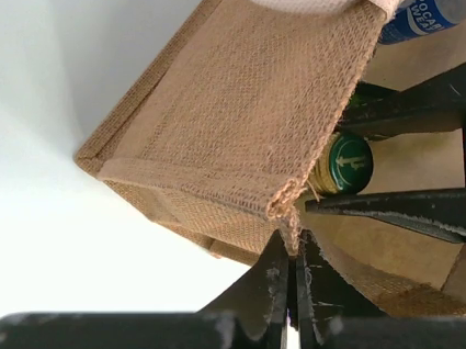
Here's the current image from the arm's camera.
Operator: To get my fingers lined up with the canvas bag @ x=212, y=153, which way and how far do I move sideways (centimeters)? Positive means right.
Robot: -2.9
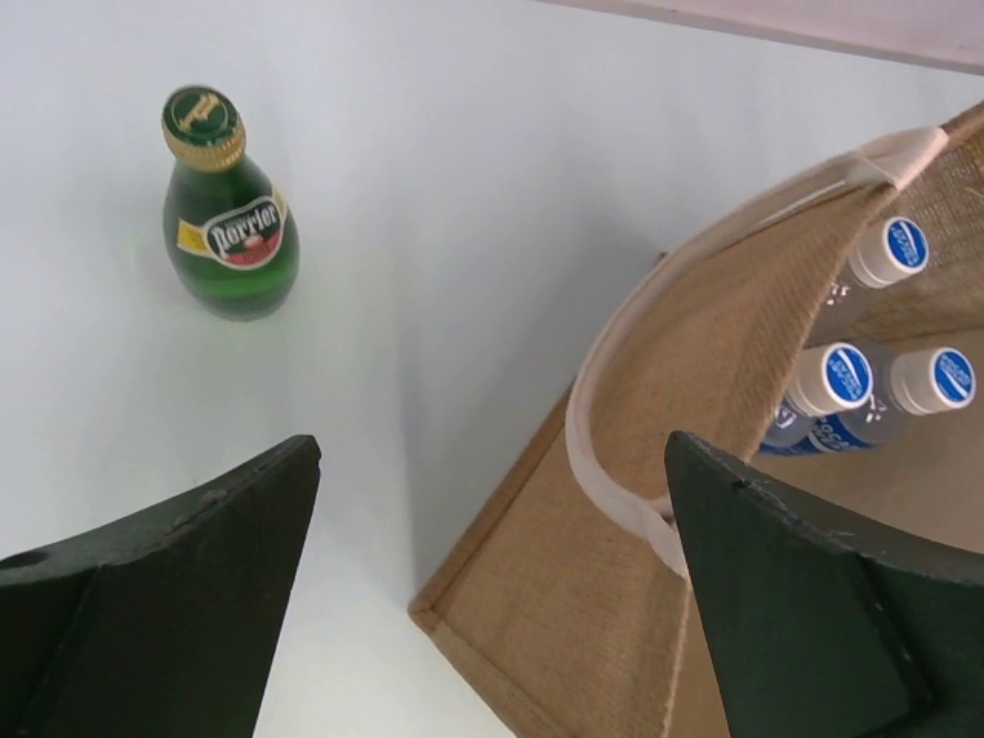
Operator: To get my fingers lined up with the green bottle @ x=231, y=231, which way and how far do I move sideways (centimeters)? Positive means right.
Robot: -11.9
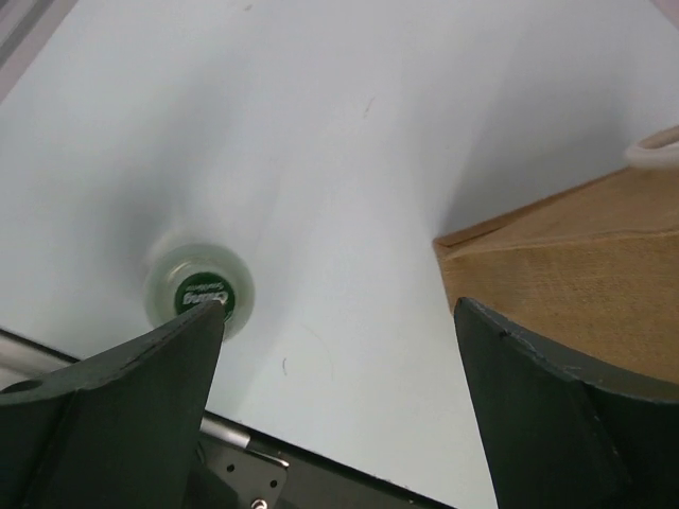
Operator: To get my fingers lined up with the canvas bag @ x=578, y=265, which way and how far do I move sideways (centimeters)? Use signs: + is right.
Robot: +16.3
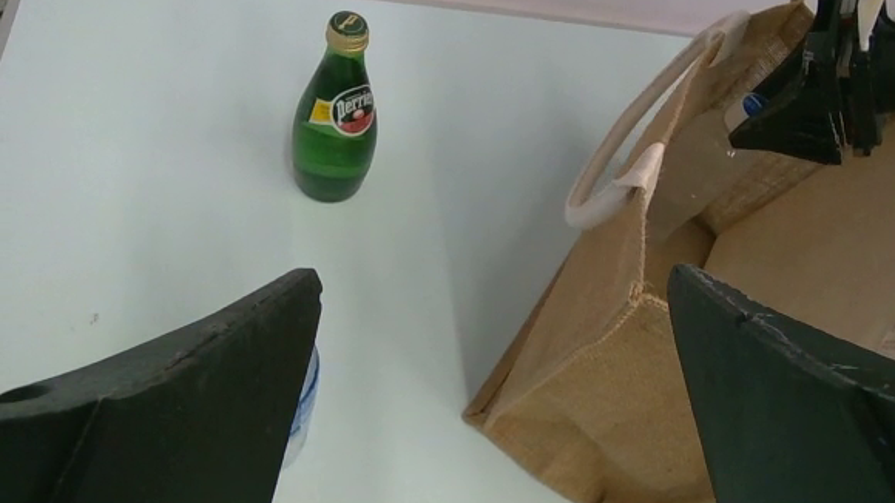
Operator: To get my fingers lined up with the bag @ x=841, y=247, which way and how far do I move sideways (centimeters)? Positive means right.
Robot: +26.9
